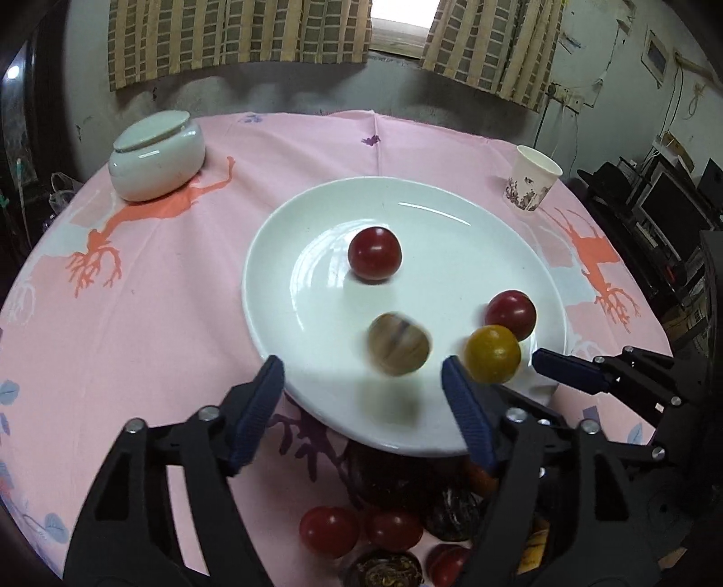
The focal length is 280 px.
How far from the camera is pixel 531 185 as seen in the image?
11.71 inches

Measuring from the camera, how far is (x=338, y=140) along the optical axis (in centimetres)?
37.2

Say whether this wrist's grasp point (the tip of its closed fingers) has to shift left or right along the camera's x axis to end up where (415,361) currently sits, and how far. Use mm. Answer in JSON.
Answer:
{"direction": "right", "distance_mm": 31}

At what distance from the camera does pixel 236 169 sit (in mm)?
295

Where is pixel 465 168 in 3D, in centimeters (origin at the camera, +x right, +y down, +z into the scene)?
(15.9, -18.2, 37.9)

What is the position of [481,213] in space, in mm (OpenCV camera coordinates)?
(126, -76, 265)

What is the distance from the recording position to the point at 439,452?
0.116 m

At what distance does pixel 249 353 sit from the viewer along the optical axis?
16.8 centimetres

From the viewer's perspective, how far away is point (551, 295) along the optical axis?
0.204 metres

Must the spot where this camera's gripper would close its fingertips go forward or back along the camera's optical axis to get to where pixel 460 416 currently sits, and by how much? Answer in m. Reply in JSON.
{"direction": "back", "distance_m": 0.040}

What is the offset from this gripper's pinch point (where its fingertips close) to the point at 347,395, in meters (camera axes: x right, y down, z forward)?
(-0.008, 0.029, 0.023)

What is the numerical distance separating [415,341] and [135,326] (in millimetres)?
204

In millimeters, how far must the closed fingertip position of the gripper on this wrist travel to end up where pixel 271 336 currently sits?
58

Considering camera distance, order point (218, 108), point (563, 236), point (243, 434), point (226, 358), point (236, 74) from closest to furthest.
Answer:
point (243, 434) → point (226, 358) → point (563, 236) → point (236, 74) → point (218, 108)

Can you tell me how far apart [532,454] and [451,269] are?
0.661 ft

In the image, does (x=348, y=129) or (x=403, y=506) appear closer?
(x=403, y=506)

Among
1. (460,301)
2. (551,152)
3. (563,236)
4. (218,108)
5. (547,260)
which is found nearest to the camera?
(460,301)

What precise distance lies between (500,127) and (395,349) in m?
1.095

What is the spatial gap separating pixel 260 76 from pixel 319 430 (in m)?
0.983

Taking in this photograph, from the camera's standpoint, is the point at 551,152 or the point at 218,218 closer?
the point at 218,218

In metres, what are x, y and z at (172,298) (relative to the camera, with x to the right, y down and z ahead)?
(-0.149, 0.009, 0.182)

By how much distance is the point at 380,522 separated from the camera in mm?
101

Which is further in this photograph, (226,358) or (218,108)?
(218,108)

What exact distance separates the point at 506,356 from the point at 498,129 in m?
1.077

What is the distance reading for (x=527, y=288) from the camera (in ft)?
0.745

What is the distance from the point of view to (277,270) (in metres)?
0.198

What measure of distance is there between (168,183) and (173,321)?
7.46 inches
